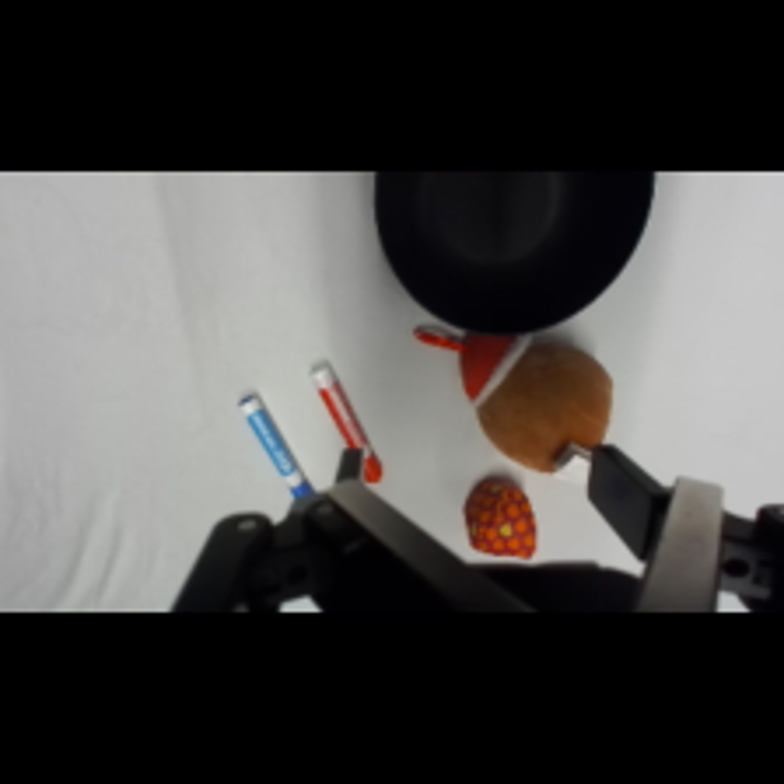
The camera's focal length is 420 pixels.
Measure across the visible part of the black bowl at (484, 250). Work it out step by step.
Real size ≈ 16.4 cm
Edges: (386, 253), (631, 253)
Size in pixels = 631 - 386 = 245 px
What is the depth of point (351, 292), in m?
0.351
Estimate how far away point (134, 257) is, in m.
0.345
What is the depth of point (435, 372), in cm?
37.5
